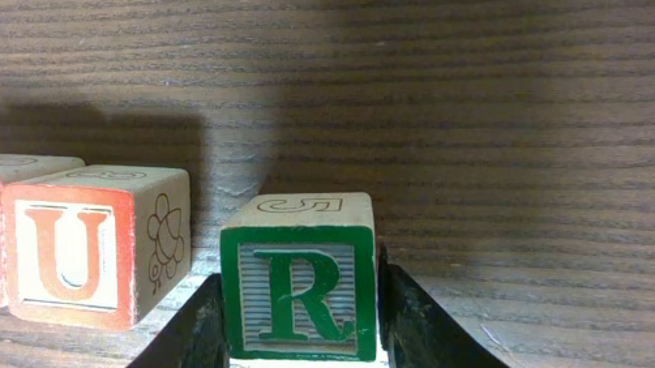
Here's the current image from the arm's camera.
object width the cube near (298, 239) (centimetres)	3.0
